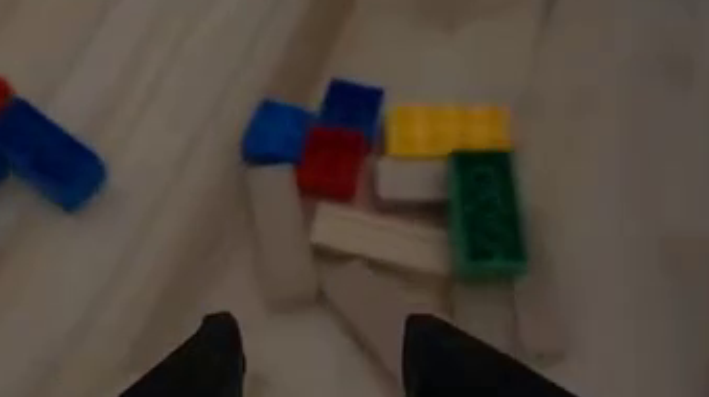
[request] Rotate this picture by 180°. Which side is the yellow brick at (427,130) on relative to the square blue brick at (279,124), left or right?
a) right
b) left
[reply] b
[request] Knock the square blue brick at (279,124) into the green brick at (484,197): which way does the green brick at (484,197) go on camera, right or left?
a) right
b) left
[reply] a
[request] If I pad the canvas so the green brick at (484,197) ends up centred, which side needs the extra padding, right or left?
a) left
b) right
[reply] b
